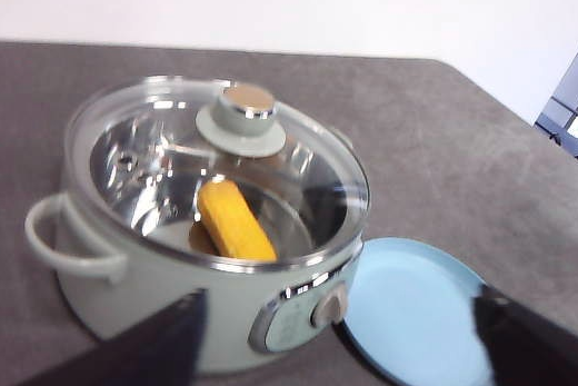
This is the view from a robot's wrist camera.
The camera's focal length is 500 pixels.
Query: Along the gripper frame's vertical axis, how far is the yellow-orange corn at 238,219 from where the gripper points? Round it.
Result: It's 0.10 m down in the gripper's frame.
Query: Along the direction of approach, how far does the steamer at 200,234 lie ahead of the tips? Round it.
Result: About 0.32 m, forward only.
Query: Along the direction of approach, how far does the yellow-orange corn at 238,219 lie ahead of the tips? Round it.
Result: About 0.30 m, forward only.
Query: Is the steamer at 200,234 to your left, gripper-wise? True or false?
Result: true
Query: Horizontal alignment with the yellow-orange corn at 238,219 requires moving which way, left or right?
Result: I'm going with left.
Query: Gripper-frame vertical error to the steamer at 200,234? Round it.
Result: Go 0.13 m down.
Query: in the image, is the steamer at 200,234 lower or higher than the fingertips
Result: In the image, the steamer at 200,234 appears higher than the fingertips.
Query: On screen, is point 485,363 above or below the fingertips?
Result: In the photo, point 485,363 is below the fingertips.
